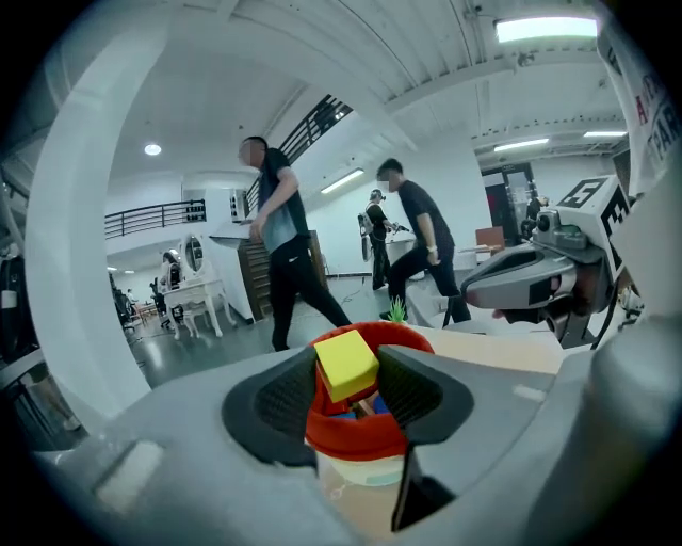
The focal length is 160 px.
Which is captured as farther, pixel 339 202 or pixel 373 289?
pixel 339 202

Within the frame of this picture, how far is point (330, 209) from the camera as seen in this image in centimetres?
421.4

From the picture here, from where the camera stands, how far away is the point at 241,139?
4125 millimetres

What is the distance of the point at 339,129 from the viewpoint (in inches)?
82.09

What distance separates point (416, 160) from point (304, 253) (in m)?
2.96

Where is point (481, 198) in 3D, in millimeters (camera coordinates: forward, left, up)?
(2038, -2254, 1129)

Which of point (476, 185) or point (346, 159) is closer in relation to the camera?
point (476, 185)

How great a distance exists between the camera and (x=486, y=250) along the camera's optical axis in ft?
6.03

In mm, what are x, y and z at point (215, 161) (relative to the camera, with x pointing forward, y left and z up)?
(4336, 4722, 3920)

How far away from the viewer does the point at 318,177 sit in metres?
3.36

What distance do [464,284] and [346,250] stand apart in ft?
13.45

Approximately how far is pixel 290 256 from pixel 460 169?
303.2cm

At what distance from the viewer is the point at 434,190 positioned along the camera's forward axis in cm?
250.7

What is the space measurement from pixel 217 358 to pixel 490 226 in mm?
4158

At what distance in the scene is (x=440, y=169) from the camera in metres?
2.32

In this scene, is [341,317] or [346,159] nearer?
[341,317]

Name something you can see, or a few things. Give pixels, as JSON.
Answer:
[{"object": "plain bright-yellow cube", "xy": [346, 365]}]

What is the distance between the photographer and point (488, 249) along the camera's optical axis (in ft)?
6.04
